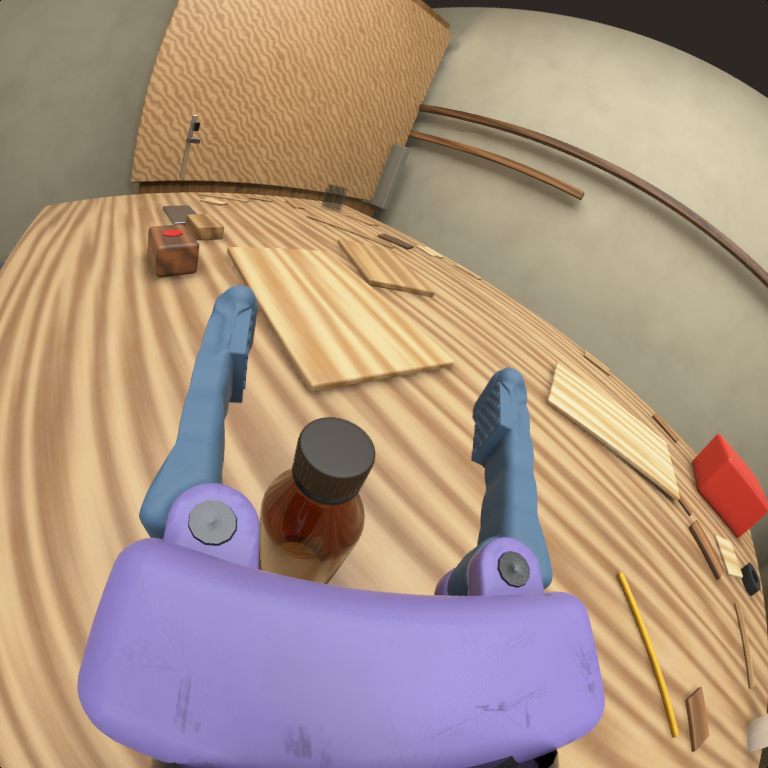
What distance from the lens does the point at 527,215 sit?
159.7 centimetres

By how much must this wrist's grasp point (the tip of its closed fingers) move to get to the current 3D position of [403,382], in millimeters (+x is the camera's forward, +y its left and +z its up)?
(316, -30, -11)

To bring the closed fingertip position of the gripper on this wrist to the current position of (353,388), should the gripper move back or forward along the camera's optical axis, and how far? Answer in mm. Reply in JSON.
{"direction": "forward", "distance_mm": 269}

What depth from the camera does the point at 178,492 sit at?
0.054m

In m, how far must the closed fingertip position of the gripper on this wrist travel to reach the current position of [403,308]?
0.544

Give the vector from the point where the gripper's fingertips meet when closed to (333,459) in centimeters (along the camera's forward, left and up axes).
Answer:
(-1.4, 1.6, -4.1)

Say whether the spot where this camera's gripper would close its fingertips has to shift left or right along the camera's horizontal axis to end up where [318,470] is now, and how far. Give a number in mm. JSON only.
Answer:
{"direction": "left", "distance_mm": 20}

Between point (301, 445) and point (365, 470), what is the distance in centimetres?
2.6

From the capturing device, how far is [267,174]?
144.9 centimetres

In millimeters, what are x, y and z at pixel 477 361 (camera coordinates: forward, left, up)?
(586, -173, 42)

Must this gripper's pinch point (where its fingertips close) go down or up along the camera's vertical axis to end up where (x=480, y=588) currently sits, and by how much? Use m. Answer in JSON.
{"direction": "down", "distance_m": 0.056}

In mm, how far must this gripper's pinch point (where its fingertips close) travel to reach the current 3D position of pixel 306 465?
53

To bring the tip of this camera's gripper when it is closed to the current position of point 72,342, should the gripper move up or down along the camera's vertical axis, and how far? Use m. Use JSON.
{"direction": "up", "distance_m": 0.040}

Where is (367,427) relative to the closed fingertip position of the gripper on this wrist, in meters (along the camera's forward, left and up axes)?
(0.225, 0.015, -0.061)

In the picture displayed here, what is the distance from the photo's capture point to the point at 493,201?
5.605ft

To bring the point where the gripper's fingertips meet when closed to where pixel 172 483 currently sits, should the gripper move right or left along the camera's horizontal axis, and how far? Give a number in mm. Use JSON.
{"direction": "left", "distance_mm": 39}

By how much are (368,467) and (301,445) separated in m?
0.027

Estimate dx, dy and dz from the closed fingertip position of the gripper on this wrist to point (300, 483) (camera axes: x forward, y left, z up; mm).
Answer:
(-6, 31, -54)

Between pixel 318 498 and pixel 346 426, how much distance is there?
0.033 meters

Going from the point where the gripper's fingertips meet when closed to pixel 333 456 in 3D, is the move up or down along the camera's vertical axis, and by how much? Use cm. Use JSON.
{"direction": "down", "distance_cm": 4.1}
